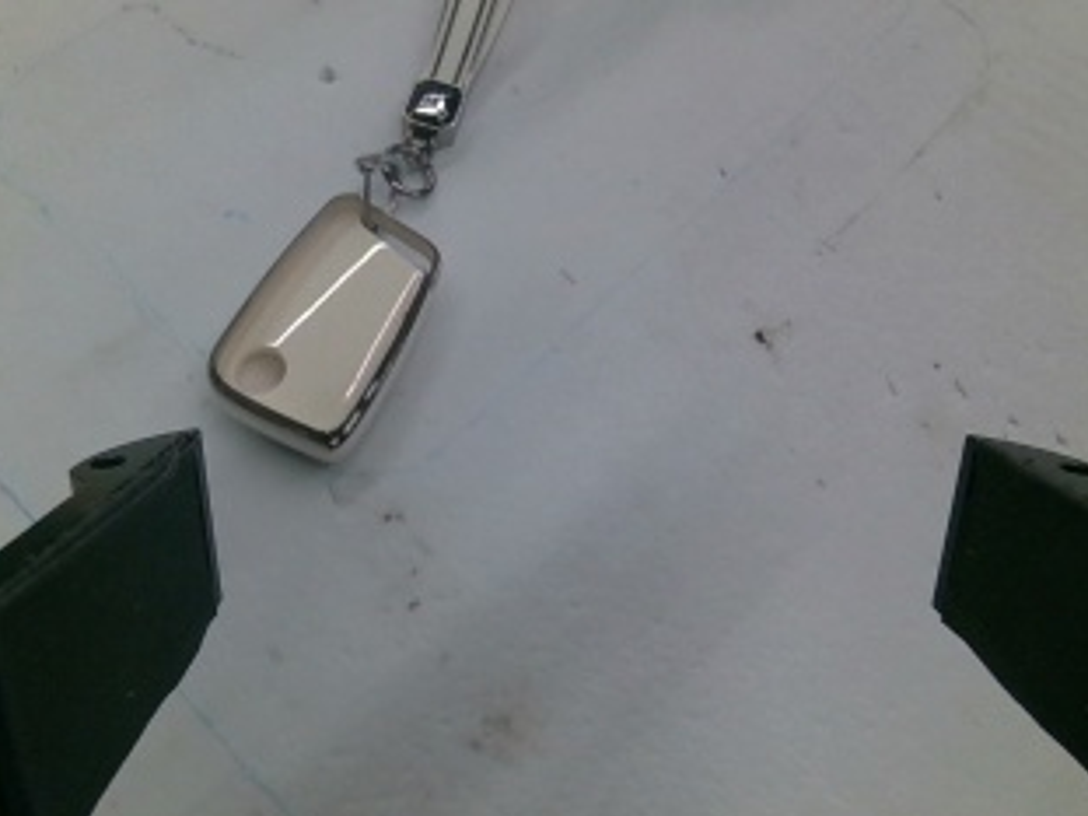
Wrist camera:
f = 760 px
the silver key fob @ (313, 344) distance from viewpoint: 19.2 cm
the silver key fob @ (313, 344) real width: 4.1 cm
